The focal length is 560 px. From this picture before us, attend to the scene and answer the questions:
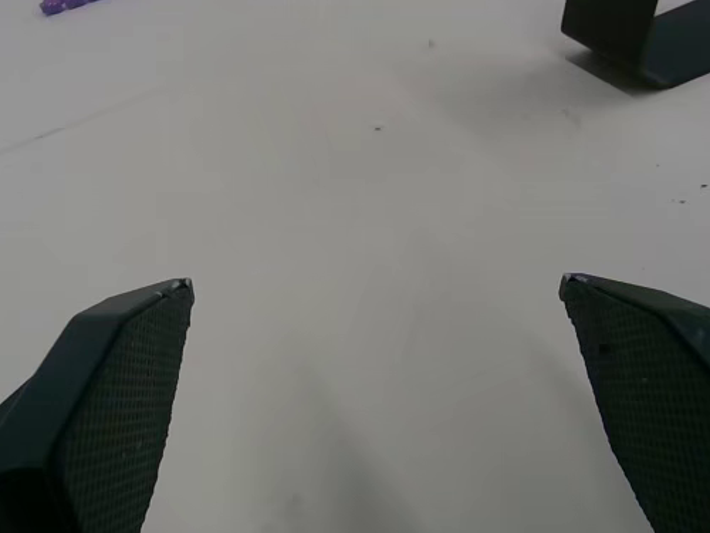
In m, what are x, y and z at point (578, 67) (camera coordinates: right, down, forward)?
(0.110, -0.098, 0.272)

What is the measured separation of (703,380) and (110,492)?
7.3 centimetres

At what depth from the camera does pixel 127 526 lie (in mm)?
71

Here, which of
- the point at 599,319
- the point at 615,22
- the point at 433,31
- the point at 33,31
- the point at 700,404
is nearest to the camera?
the point at 700,404

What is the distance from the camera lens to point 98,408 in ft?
0.209

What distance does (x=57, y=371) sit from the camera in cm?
6.4

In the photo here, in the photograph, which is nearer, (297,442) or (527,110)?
(297,442)

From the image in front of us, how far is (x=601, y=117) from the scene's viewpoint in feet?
0.802

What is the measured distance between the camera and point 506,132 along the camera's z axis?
0.245 metres

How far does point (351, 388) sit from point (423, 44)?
21.5 cm

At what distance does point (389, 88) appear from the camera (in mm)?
282

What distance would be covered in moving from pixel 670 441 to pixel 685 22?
287 millimetres

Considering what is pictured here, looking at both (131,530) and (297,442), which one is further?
(297,442)

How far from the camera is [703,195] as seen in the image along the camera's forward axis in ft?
0.674

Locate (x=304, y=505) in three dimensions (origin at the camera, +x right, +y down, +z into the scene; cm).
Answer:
(-1.4, 6.4, 15.0)

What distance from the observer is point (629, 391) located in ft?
0.275

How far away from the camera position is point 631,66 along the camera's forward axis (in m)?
0.246

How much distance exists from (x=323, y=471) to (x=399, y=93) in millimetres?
191

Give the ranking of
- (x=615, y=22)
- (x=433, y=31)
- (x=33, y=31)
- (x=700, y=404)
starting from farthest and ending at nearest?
(x=33, y=31) → (x=433, y=31) → (x=615, y=22) → (x=700, y=404)

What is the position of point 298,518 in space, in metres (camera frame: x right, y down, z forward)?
(-0.015, 0.066, 0.148)

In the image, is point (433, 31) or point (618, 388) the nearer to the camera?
point (618, 388)

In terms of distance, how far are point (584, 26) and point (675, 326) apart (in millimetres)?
225

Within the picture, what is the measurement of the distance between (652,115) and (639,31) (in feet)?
0.118
